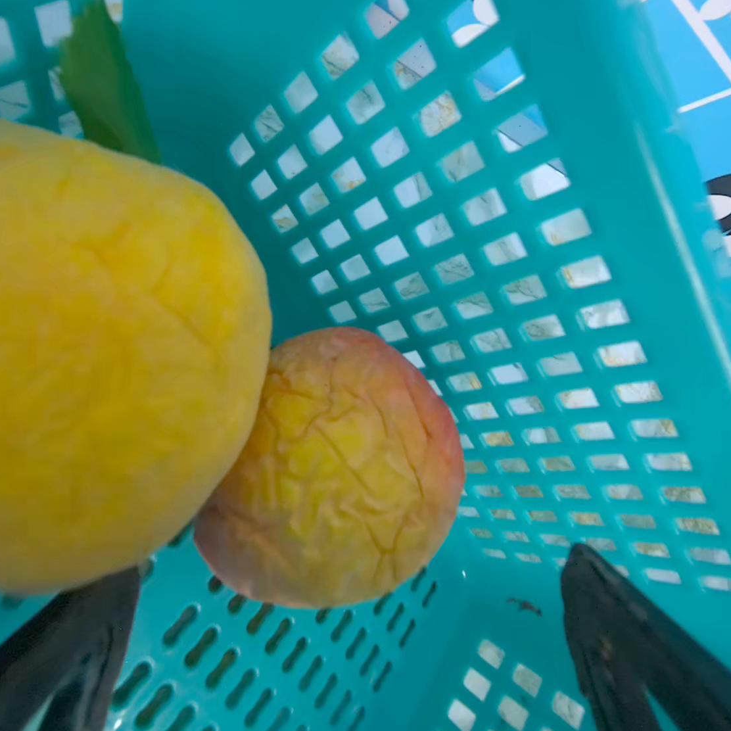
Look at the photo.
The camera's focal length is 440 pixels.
**Question:** Up or down in my own frame, to aim at the smaller orange-red peach at <333, 474>?
**Answer:** In this camera frame, the fingers aim at the smaller orange-red peach at <333, 474> once they move up.

**Question:** How far do I need to slide sideways to line up with the smaller orange-red peach at <333, 474>?
**Answer:** The sideways correction needed to align the end effector with the smaller orange-red peach at <333, 474> is 0.2 centimetres to the left.

**Question:** Where along the depth axis is the smaller orange-red peach at <333, 474>, counting from the camera?
**Answer:** The z-distance from the camera to the smaller orange-red peach at <333, 474> is 8.8 centimetres.

